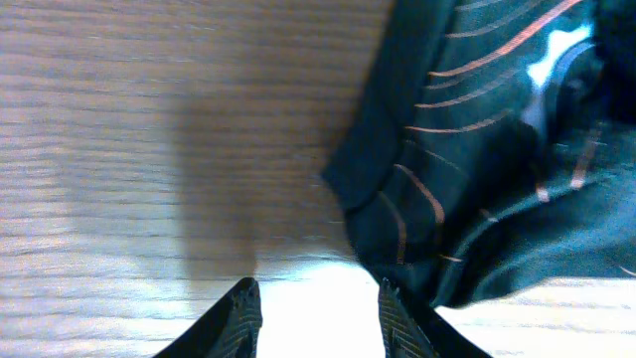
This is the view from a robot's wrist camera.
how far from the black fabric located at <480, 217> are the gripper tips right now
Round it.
0.05 m.
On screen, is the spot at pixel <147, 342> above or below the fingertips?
Below.
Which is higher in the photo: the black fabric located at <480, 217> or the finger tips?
The black fabric located at <480, 217>.
